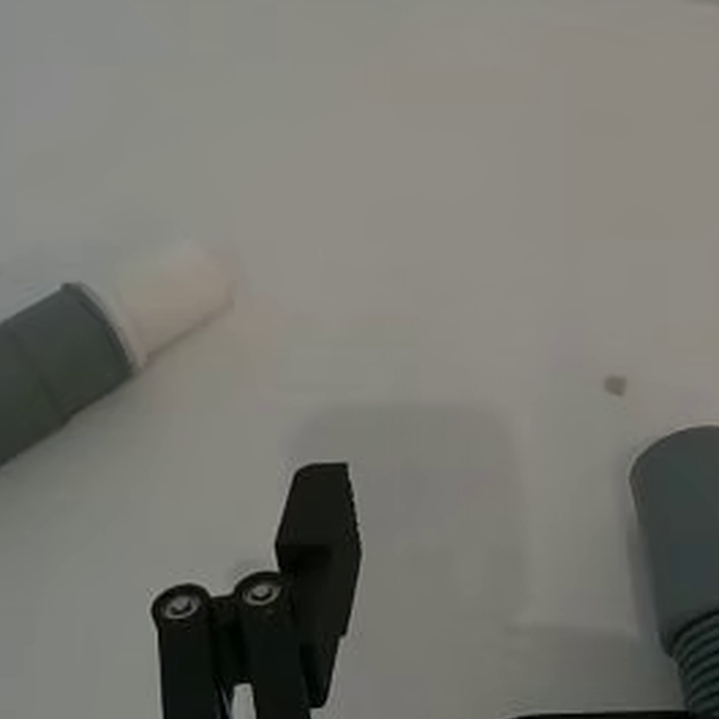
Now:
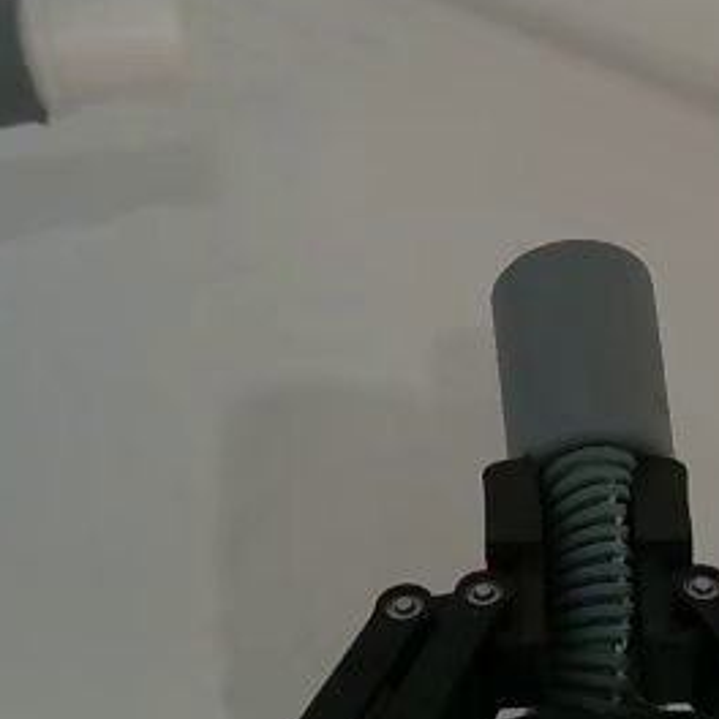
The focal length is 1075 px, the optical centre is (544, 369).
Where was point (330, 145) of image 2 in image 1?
[353, 88]
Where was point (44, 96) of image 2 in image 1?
moved
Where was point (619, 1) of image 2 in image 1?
out of view
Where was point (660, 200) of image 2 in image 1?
[691, 92]
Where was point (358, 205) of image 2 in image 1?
[390, 140]
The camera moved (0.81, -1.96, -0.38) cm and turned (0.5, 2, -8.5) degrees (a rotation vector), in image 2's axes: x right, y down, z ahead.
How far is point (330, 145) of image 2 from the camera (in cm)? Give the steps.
Same point in image 1: (353, 88)
Lens distortion: small
With the camera's turn undone = (353, 88) rotated by (-0.5, -2, 8.5) degrees = (358, 68)
Disparity in y = 68 - 145 = -77 px
Pixels from centre = 68 - 369 = -301 px
Depth = (focal length * move down - pixels from centre * move ahead) / disparity = (1075 * (-1.96) - (-301) * (-0.38)) / (-77) = (-2107 - 114.38) / (-77) = -2221.38 / (-77) = 28.8 cm
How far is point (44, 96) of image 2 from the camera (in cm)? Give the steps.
Same point in image 1: it moved, so can't triangulate
Depth by eye ~ 18.0 cm
